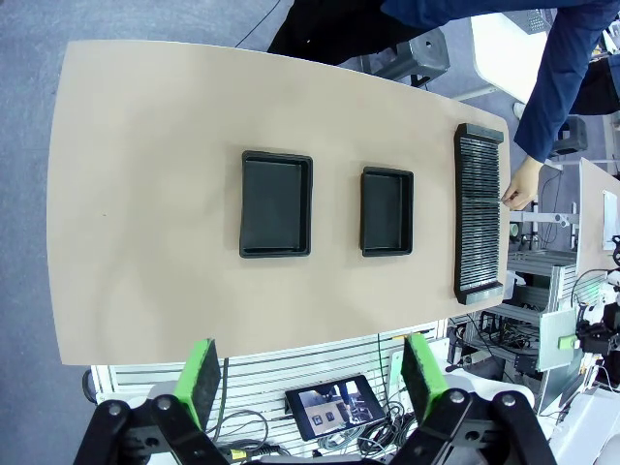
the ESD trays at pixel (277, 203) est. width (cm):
12.9
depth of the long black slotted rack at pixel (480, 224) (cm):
89.2
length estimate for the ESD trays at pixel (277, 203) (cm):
19.0
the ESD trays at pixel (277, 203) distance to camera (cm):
66.1
